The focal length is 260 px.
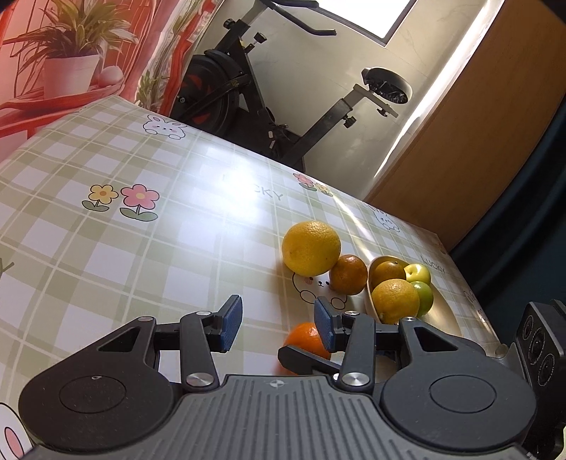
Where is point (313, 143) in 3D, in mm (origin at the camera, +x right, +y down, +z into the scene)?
(139, -370, 975)

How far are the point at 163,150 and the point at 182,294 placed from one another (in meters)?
0.21

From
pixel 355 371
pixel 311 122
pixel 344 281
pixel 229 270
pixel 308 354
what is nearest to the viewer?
pixel 355 371

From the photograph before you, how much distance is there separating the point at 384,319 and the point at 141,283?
0.21 metres

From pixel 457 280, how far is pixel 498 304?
15.5 cm

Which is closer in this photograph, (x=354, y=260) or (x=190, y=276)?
(x=190, y=276)

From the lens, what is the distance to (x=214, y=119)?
3.377 ft

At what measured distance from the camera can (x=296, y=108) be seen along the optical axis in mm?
1197

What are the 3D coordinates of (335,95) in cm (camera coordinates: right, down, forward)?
(27.3, -68.0, 110.0)

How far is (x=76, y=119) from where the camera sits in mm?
259

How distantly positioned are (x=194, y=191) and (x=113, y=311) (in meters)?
0.16

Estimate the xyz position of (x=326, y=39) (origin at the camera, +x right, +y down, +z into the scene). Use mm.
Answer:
(224, -920, 953)

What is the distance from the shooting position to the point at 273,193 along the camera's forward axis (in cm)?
35.7

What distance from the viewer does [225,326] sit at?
0.340ft

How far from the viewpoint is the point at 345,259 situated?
0.26m

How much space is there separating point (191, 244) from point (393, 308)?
0.628 feet

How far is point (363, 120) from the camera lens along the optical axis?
1.17m

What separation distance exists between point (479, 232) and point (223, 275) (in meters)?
0.73

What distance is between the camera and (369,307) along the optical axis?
0.802ft

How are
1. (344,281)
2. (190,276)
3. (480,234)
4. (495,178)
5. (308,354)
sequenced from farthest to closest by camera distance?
(480,234) → (495,178) → (344,281) → (190,276) → (308,354)

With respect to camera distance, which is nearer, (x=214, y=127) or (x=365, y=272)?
(x=365, y=272)

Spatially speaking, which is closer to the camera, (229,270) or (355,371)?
(355,371)

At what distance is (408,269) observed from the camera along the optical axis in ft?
1.07
